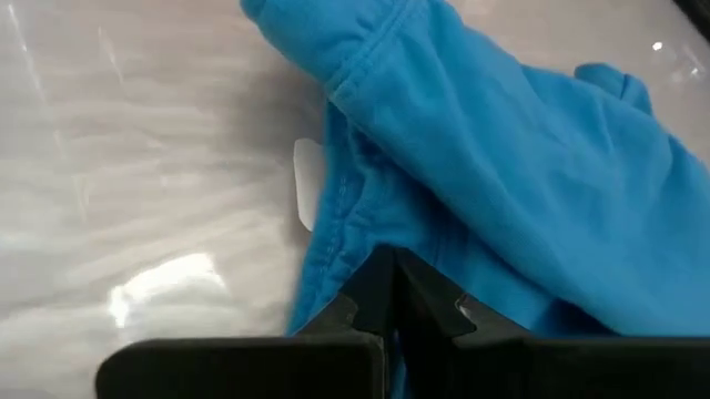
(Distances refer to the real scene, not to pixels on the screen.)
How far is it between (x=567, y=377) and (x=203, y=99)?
0.126 m

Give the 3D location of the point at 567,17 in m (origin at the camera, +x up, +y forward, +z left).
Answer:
(0.171, 0.325, -0.192)

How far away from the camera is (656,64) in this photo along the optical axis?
1.285 ft

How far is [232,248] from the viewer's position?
11.0 centimetres

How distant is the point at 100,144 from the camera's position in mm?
101

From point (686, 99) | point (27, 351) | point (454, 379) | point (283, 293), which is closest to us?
point (454, 379)

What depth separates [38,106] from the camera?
97mm

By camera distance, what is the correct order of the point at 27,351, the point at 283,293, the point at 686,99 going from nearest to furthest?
the point at 27,351 → the point at 283,293 → the point at 686,99

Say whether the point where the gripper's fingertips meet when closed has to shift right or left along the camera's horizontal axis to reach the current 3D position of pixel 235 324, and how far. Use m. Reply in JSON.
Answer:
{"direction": "left", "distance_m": 0.045}

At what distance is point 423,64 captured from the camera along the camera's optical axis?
12.0 cm

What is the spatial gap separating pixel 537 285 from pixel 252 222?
0.110 meters

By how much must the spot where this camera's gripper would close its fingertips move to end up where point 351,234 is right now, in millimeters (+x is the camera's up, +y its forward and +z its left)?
(9, 8, 12)

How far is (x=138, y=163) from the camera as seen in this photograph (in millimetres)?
104

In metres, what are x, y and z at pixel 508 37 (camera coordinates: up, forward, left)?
(0.121, 0.260, -0.110)

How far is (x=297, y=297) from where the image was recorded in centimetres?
11.2

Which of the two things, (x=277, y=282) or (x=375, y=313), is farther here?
(x=277, y=282)

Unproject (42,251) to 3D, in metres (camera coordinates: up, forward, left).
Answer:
(-0.012, 0.086, 0.077)

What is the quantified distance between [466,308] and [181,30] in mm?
132

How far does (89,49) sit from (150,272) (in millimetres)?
72

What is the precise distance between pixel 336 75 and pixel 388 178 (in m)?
0.039

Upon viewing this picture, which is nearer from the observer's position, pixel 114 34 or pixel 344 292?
pixel 344 292

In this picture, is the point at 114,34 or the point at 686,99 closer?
the point at 114,34

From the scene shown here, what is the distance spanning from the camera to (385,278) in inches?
3.27

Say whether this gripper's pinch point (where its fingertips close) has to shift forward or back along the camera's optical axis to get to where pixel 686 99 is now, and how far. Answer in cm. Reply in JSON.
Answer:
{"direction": "forward", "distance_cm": 28.9}

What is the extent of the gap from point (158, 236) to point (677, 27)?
66.5 cm

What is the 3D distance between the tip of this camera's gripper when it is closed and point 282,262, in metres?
0.035

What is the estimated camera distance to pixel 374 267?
9.0 centimetres
